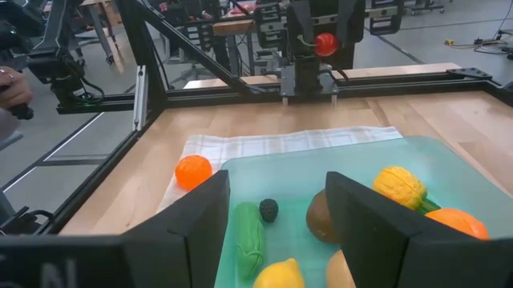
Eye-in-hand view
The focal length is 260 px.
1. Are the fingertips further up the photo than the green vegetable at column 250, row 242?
yes
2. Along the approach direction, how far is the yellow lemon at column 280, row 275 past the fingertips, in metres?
0.063 metres
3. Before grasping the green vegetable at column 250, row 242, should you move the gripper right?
no
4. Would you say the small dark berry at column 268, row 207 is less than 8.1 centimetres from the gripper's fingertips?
no
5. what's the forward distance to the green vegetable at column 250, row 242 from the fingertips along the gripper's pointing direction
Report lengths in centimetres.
10.9 centimetres
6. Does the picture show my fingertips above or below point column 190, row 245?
above
